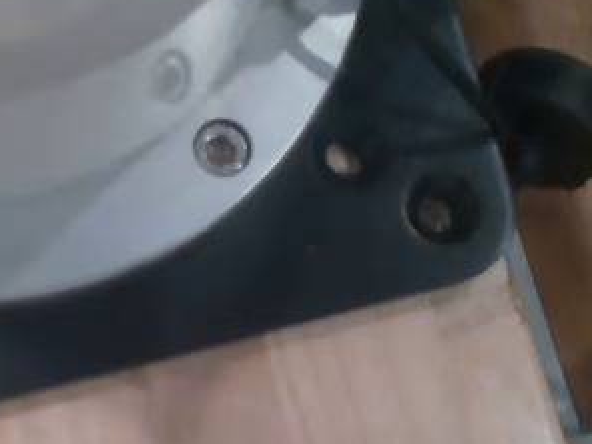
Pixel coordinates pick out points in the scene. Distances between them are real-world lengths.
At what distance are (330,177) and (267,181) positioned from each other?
14 mm

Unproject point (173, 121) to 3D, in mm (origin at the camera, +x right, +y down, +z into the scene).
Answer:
(-19, -15, 185)

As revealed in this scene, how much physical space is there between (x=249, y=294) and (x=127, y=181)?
1.13 inches

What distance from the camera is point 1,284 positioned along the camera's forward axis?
178mm

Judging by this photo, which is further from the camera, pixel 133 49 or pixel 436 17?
pixel 436 17

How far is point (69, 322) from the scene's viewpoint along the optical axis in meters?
0.191

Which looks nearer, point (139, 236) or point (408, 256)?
point (139, 236)

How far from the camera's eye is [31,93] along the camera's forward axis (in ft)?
0.489

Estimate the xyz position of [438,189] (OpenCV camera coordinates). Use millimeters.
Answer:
(24, -5, 210)

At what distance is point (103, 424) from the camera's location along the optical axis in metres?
0.192

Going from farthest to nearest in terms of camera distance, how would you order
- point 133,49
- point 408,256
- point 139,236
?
point 408,256
point 139,236
point 133,49

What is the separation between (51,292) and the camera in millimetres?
180

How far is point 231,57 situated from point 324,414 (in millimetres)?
60

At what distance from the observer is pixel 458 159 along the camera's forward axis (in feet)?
0.690

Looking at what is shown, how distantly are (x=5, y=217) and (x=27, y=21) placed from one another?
0.058m

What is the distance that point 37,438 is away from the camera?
0.189m

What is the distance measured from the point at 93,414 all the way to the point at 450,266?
6.4 cm

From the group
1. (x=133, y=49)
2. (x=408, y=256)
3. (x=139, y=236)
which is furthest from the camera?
(x=408, y=256)

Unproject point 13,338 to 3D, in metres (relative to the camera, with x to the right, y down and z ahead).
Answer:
(-0.044, 0.018, 0.189)

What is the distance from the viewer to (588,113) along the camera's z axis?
208 mm

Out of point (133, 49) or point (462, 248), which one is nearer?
point (133, 49)

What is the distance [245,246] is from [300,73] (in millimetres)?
29

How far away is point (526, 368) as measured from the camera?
0.681 feet
